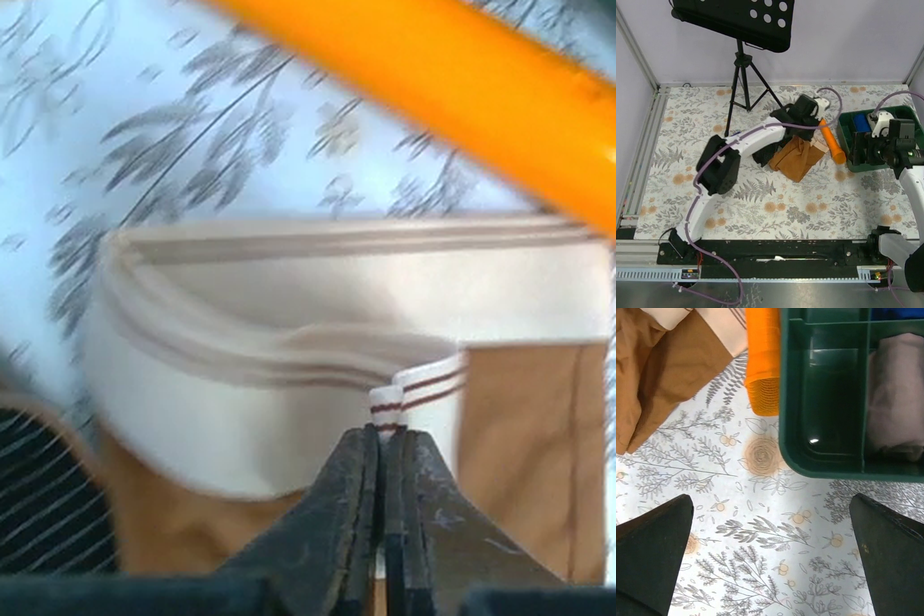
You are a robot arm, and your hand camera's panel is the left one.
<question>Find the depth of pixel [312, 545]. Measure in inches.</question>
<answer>The camera is 3.3 inches from pixel [312, 545].</answer>
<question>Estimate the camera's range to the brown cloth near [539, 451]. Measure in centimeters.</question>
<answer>I'd say 21.4 centimeters.</answer>
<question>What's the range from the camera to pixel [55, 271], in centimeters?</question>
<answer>Around 22.2 centimeters.</answer>
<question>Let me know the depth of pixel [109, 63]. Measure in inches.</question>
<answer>Looks like 8.6 inches.</answer>
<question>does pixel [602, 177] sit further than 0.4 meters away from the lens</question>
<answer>nope</answer>
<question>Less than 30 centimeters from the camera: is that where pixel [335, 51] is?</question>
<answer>yep</answer>
